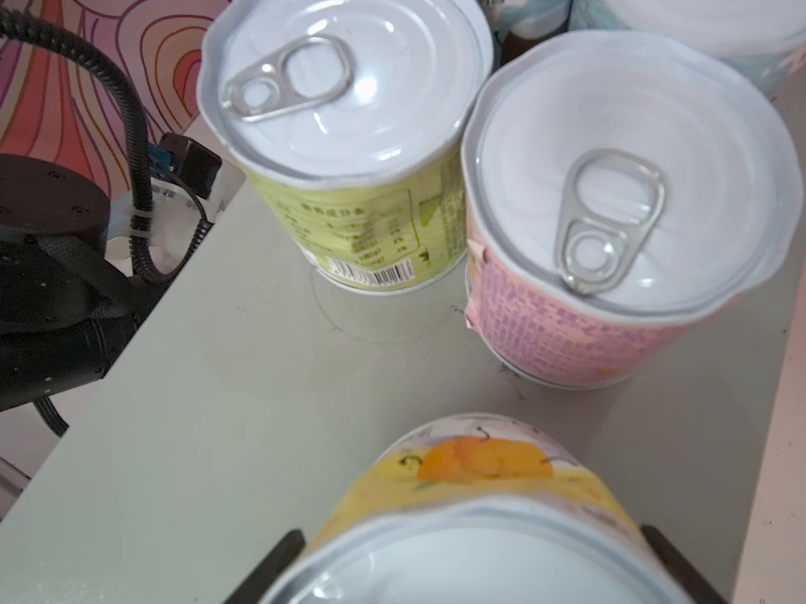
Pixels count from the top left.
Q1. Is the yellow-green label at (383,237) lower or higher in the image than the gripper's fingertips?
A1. higher

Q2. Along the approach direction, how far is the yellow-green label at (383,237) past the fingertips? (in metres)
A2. 0.058 metres

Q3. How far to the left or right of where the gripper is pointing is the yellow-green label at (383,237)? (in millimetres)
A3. 22 millimetres left

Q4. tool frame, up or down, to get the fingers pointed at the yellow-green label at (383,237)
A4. up

